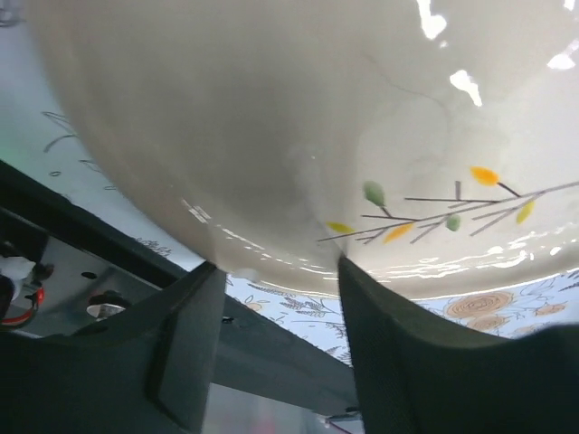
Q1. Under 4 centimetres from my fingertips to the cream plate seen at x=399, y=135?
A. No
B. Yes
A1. A

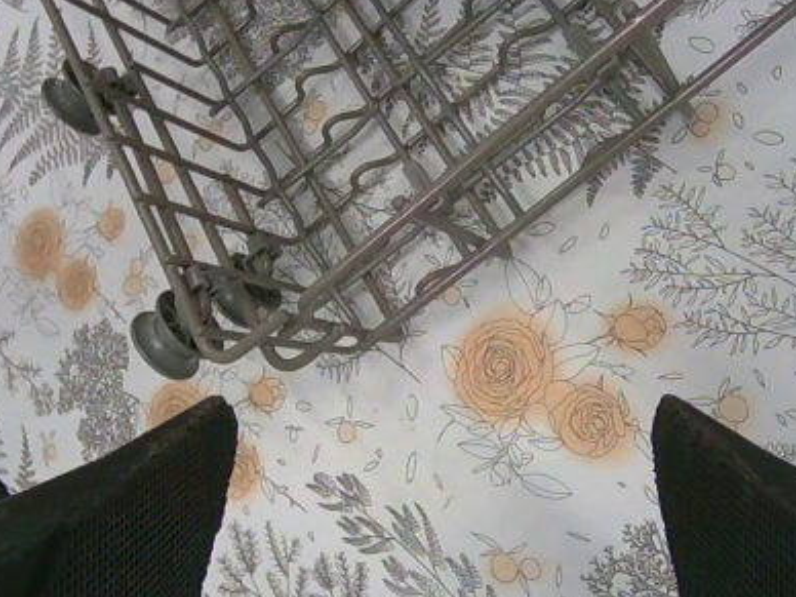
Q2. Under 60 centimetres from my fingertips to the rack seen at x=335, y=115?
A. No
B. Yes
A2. B

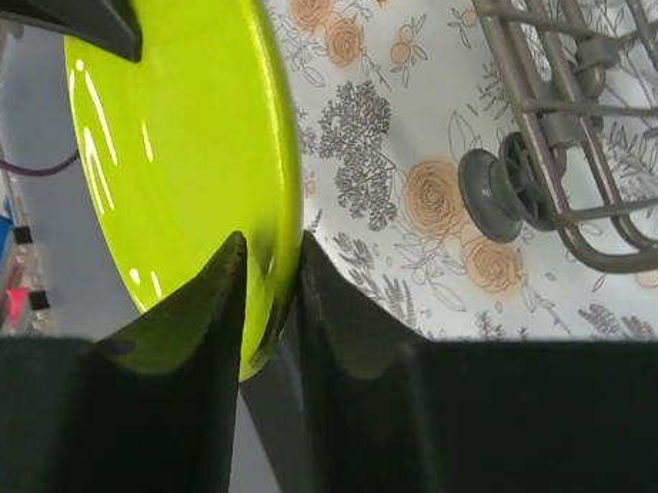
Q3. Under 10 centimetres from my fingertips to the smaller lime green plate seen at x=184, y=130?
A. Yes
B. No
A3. A

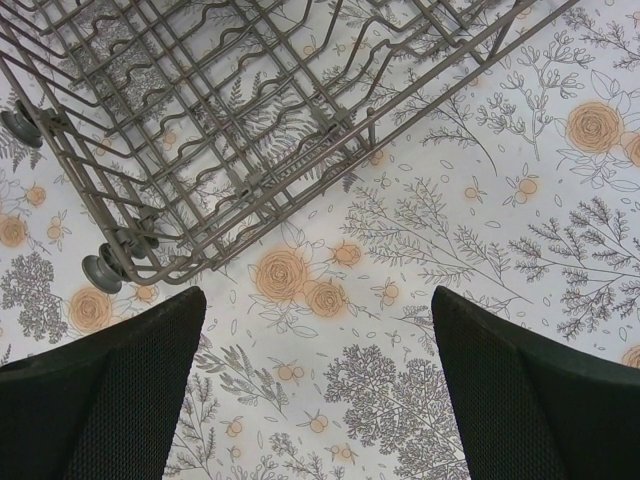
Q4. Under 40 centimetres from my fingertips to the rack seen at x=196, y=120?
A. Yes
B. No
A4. A

